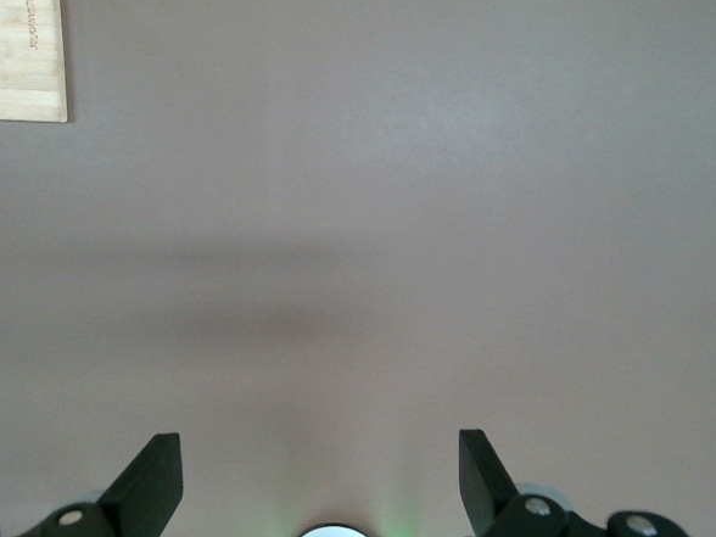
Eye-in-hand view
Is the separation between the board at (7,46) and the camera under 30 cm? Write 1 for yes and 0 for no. 0
